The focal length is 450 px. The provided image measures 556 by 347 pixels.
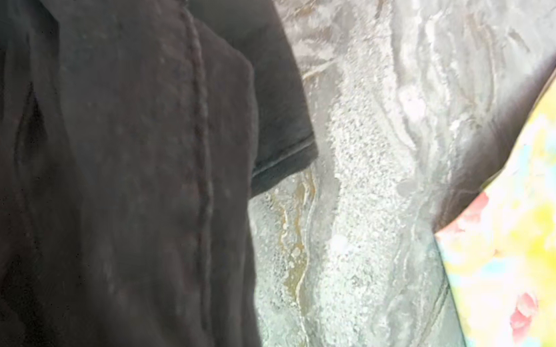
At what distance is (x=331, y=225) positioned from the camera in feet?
0.897

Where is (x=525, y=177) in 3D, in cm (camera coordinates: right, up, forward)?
(15.3, -0.2, 30.6)

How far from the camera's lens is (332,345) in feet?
0.930

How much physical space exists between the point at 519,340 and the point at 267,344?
0.177m

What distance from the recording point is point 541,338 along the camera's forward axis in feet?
1.116

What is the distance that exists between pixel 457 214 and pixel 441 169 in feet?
0.106

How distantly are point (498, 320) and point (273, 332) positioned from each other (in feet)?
0.497

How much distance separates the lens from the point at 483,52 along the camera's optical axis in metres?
0.310

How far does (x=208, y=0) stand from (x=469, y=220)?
205 millimetres

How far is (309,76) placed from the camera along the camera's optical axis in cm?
25.6

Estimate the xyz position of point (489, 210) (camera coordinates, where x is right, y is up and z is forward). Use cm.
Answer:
(12.7, -2.1, 29.5)

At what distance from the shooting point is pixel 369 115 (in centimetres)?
27.7

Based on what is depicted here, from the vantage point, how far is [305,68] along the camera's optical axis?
0.255 meters

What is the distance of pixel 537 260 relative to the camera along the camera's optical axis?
0.322 metres

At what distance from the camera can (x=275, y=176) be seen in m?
0.188

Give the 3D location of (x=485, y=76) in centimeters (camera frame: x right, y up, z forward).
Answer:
(13.2, 5.9, 31.3)

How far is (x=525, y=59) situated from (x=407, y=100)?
0.325 feet
